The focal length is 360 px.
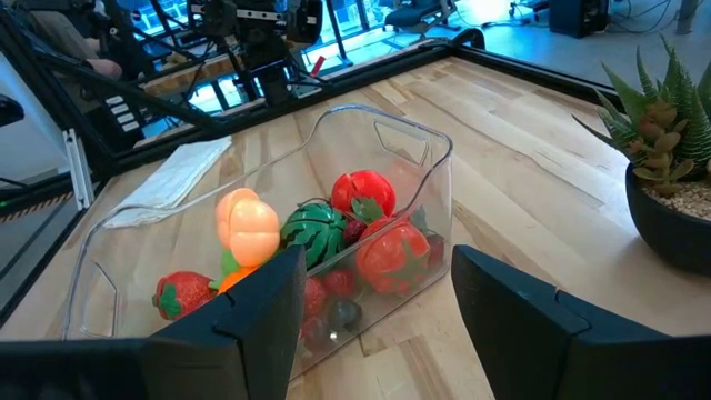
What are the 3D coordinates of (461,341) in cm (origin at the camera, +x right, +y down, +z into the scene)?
(7.1, 9.4, 23.8)

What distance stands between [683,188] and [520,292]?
8.51 inches

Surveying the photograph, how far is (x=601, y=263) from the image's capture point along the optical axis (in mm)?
257

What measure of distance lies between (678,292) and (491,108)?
1.103ft

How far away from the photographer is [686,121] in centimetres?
20.8

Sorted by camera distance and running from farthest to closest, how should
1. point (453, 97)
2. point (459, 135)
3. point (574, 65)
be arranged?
point (574, 65) → point (453, 97) → point (459, 135)

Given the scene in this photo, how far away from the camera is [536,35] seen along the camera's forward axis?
11.688 feet

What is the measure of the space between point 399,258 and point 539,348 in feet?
0.60

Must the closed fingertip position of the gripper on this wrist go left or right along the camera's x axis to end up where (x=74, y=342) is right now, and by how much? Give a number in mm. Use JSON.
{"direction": "left", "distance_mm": 38}

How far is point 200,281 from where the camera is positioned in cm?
30.7

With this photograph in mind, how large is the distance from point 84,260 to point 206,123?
33.9cm

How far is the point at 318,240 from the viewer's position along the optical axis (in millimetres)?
285

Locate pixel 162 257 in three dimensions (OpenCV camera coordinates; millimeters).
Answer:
(-222, 66, 416)

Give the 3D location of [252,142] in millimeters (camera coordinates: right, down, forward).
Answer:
(-181, -102, 642)

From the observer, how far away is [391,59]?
775 millimetres

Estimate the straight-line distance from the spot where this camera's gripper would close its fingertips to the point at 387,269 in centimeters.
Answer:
14.3

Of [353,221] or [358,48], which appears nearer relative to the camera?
[353,221]

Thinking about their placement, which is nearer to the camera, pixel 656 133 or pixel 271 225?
pixel 656 133

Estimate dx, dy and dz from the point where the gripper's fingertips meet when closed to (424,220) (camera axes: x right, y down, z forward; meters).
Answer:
(0.038, -0.004, 0.140)

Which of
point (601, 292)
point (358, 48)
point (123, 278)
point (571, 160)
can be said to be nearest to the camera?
point (601, 292)

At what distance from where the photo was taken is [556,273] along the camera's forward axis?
26.2cm

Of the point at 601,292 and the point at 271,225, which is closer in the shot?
the point at 601,292

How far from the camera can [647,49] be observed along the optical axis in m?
2.61

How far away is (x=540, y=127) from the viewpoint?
1.416 feet

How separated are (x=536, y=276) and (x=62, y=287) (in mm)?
504

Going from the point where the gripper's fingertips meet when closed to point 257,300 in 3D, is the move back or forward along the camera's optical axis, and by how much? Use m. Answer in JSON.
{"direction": "back", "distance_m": 0.040}

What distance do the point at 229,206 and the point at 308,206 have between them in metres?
0.07
